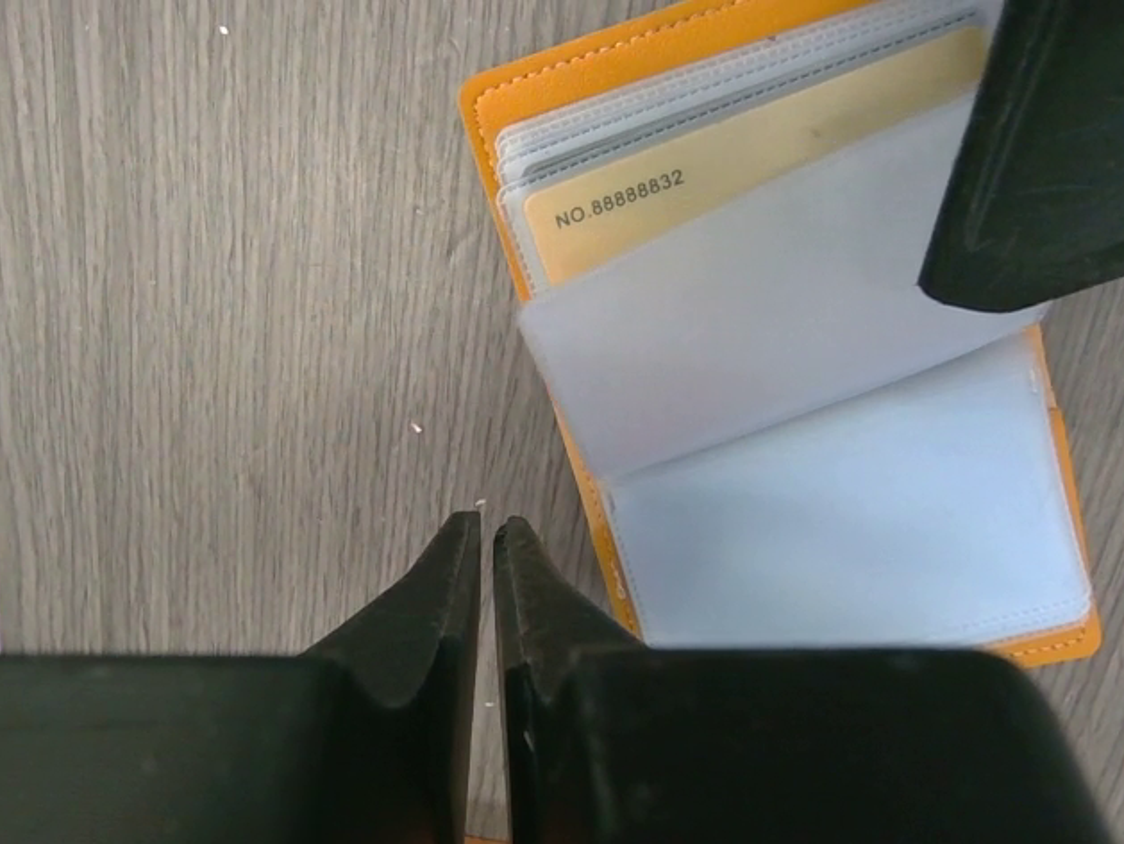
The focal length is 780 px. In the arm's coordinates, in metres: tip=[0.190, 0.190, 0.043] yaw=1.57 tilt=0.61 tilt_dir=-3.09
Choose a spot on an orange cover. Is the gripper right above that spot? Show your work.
Orange cover: pixel (610, 70)
Going straight down, the gripper lands at: (490, 476)
Offset right in the picture ≈ 0.024 m
Offset up in the picture ≈ 0.086 m
Picture right, in the arm's axes = (cos(yaw), sin(yaw)) = (cos(1.57), sin(1.57)) = (0.001, 1.000)
Picture up, in the arm's axes = (-sin(yaw), cos(yaw)) = (-1.000, 0.001)
Move = offset right × picture right + offset up × picture up = 0.024 × (0.001, 1.000) + 0.086 × (-1.000, 0.001) = (-0.086, 0.024) m
New position = tip + move = (0.190, 0.190) + (-0.086, 0.024) = (0.104, 0.214) m
Length of the move = √((-0.086)² + 0.024²) = 0.089 m
Lined up (within 0.02 m)? 0.089 ≥ 0.02, so no
